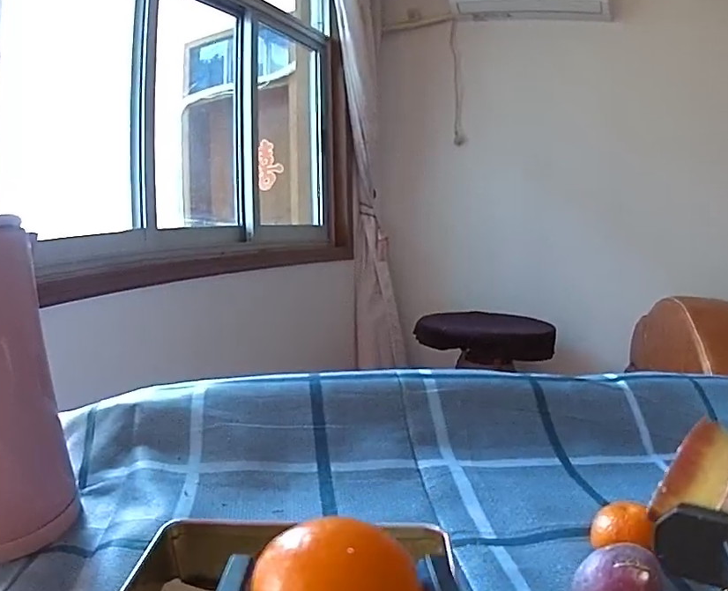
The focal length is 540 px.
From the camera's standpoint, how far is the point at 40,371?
13.14 inches

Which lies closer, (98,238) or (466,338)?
(98,238)

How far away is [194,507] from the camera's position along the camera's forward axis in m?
0.347

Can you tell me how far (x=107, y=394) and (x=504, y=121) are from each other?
215.7 cm

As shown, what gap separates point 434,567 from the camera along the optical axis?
10.2cm

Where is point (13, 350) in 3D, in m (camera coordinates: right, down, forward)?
(-0.234, 0.024, 0.308)

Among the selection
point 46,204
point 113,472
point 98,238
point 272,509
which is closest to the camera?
point 272,509

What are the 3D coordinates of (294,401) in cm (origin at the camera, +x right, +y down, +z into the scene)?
(-6.0, 9.2, 46.0)

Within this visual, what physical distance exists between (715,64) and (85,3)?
259.0 centimetres

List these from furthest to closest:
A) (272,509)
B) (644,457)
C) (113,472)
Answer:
(644,457), (113,472), (272,509)

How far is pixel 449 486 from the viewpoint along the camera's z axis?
1.265 ft

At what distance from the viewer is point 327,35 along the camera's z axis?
2.381 metres

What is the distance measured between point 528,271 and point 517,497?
7.536 feet

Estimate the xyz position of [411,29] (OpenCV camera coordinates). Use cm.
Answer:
(25.9, -145.4, 264.7)

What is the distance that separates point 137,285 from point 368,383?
1.056m

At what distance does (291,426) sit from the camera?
438 millimetres

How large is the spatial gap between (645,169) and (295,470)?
8.040ft

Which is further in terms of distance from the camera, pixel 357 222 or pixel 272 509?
pixel 357 222

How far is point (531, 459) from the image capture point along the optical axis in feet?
1.402

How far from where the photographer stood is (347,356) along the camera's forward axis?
8.412 ft

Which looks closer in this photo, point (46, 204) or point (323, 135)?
point (46, 204)

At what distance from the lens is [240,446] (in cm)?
41.5

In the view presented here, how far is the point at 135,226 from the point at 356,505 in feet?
4.323
